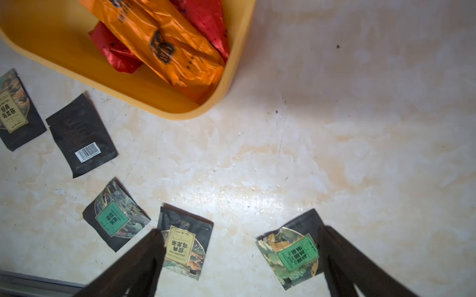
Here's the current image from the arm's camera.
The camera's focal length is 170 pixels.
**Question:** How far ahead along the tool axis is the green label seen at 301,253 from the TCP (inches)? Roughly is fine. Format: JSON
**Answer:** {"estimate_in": 3}

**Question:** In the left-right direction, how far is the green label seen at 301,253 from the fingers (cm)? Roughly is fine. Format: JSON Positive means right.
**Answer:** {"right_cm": 8}

